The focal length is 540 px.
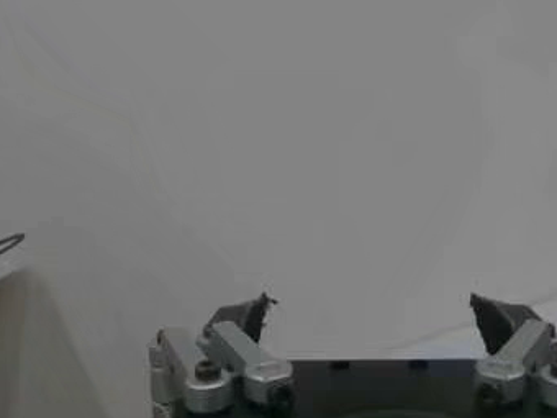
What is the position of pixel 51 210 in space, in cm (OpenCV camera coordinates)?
(-28.5, 0.1, 72.2)

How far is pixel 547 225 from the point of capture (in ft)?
2.085

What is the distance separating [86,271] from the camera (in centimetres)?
73.8

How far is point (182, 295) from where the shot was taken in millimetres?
727

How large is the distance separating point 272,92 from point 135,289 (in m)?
0.315

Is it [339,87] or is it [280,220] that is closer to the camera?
[339,87]

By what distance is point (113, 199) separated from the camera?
2.316ft

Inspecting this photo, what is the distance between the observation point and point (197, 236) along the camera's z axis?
2.305 feet

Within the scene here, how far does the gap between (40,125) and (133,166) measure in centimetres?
12.4

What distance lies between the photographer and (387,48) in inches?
24.09

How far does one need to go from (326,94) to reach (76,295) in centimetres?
42.3

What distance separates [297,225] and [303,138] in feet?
0.359

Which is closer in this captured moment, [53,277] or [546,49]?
[546,49]

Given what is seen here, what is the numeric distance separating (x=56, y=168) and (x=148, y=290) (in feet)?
0.633

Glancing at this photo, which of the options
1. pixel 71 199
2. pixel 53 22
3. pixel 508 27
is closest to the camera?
pixel 508 27

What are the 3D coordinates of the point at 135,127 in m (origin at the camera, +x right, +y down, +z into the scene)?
(-0.172, -0.101, 0.678)

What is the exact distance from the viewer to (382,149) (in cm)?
64.2

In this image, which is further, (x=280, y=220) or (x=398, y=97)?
(x=280, y=220)

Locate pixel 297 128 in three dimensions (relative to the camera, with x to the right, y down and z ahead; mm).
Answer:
(24, -97, 650)

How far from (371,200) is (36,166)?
0.420 m

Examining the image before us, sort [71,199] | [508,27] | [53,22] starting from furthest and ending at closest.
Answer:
1. [71,199]
2. [53,22]
3. [508,27]

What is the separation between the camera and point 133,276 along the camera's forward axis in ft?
2.395

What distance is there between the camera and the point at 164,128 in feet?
2.208
